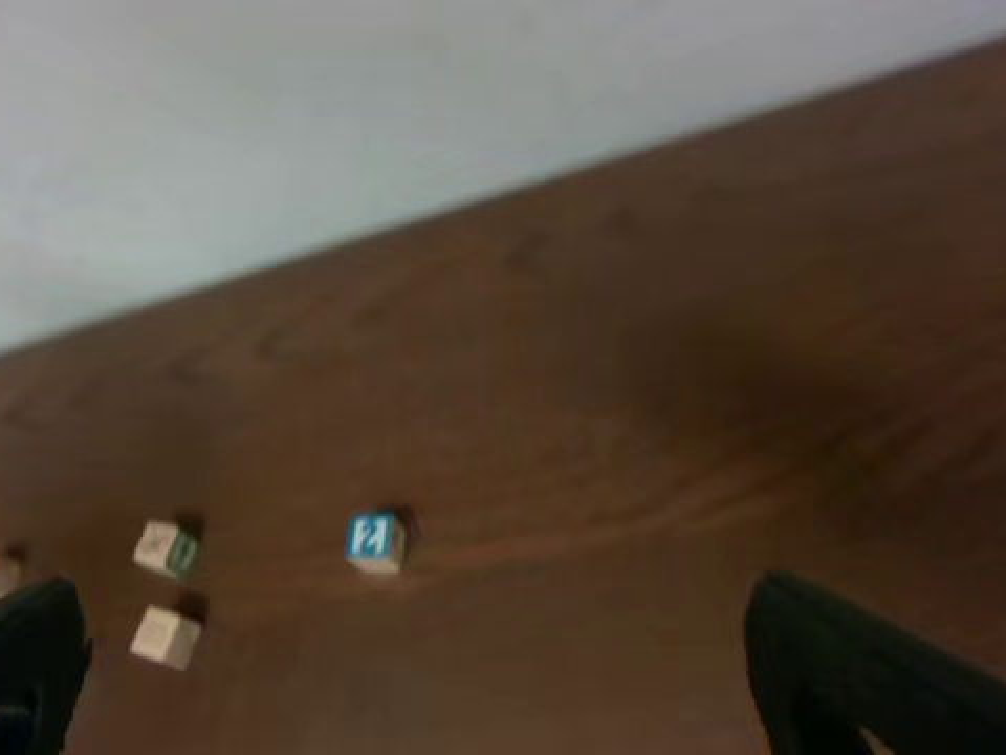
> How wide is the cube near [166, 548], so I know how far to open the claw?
42 mm
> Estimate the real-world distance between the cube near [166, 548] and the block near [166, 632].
63 mm
